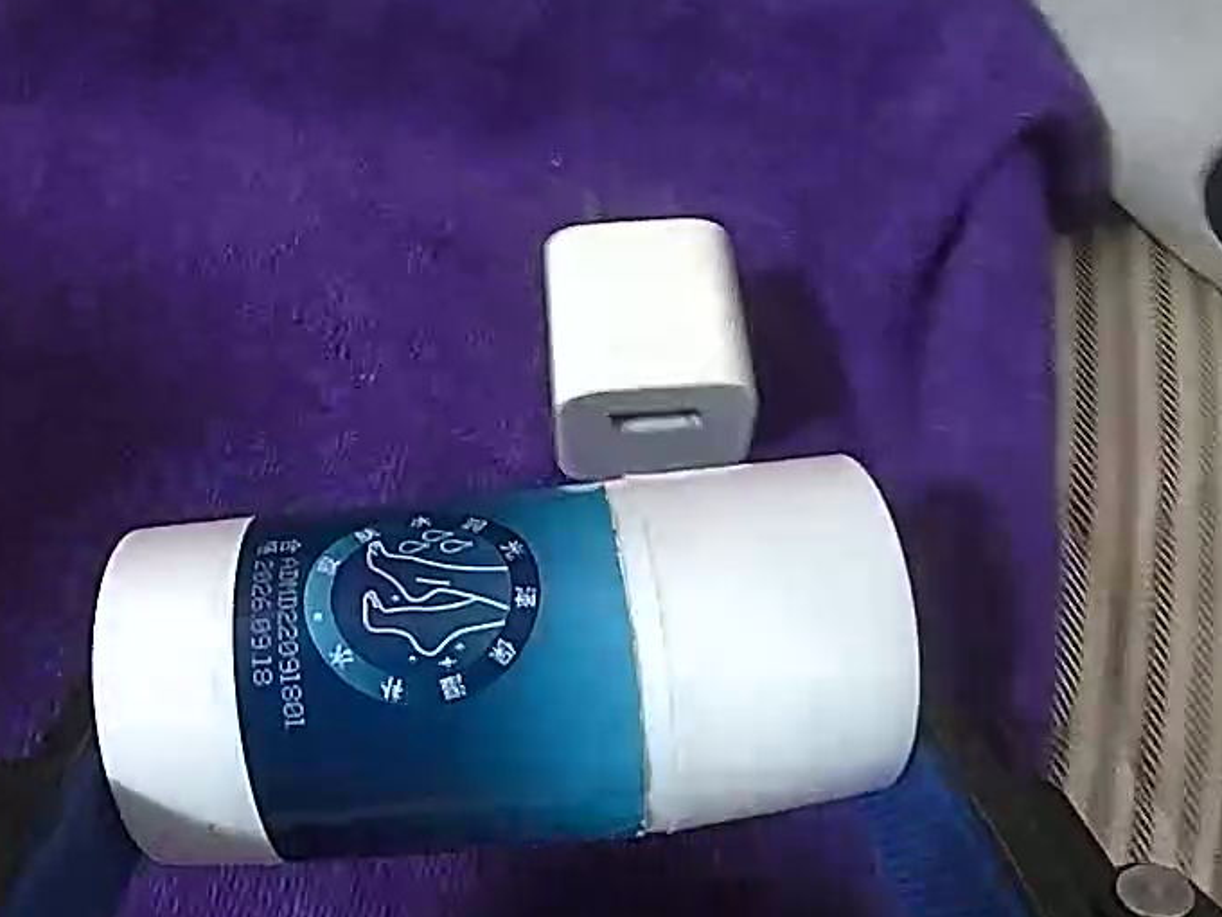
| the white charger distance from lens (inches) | 5.7 |
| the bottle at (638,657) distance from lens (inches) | 3.7 |
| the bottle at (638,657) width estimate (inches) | 1.3 |
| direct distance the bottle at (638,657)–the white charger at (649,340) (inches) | 2.4 |
